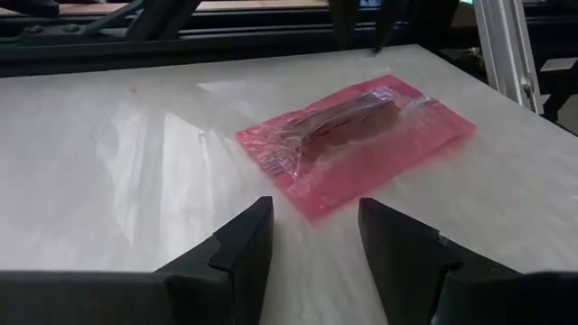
Query: Estimate how far from the lens the flat pink candy packet at (356, 135) is.
a. 26.3 cm b. 15.6 cm
Result: b
Query: which way to nudge the arm for the flat pink candy packet at (356, 135), left or right
a. left b. right
Result: b
Query: vertical offset, wrist-cam image, gripper line to the flat pink candy packet at (356, 135)
Result: Up: 1.7 cm.
